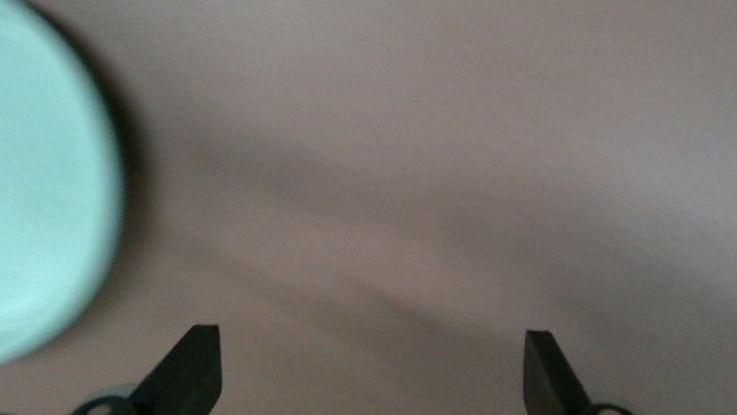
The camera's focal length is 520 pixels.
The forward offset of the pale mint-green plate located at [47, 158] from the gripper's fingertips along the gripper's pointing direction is 10 cm.
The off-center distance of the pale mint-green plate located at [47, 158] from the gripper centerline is 17 cm left.
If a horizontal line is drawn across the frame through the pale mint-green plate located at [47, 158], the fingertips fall below it.
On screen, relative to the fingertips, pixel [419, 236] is higher.
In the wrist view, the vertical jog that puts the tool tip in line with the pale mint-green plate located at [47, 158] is 6 cm up.
